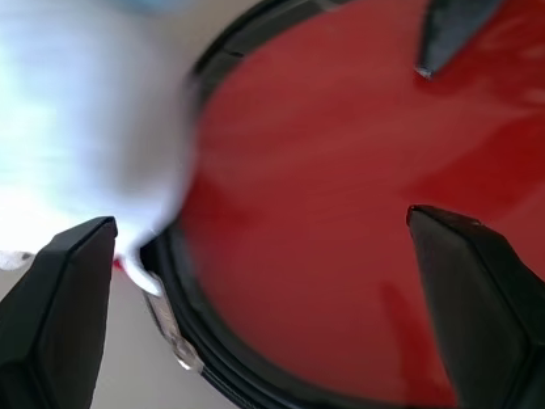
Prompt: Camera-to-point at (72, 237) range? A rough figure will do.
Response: About 10 centimeters.

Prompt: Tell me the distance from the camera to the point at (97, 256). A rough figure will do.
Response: About 11 centimeters.

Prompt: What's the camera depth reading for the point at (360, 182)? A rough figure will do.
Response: About 18 centimeters.

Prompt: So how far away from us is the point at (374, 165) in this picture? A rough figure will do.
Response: About 19 centimeters.

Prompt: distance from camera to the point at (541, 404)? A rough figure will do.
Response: About 8 centimeters.

